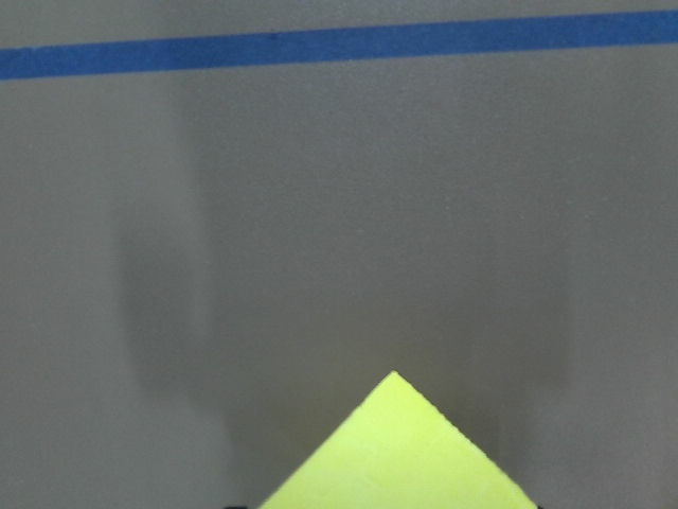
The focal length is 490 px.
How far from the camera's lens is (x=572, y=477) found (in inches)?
6.64

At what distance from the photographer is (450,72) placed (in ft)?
0.51

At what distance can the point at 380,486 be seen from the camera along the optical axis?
0.355 ft

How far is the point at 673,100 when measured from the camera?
15.2 centimetres

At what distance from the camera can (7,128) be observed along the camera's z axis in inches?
6.35

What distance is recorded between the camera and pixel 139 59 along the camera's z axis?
0.516 ft

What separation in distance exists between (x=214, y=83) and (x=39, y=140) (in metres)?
0.06

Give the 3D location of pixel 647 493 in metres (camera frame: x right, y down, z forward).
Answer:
(0.107, 0.083, 0.168)

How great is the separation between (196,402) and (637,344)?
0.15m

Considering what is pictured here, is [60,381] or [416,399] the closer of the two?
[416,399]

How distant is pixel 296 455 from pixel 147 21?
0.502 ft

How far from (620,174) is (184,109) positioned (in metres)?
0.14

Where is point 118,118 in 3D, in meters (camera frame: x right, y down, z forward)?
(-0.072, -0.044, 0.159)

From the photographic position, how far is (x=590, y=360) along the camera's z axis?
164mm

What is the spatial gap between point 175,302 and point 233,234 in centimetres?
3.2

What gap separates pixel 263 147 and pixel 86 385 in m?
0.10

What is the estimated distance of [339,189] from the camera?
0.517ft

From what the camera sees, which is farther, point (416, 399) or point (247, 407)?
point (247, 407)

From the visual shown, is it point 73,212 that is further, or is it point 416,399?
point 73,212

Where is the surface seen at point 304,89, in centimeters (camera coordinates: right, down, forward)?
(-1.1, -5.2, 15.6)

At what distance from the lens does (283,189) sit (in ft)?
0.52
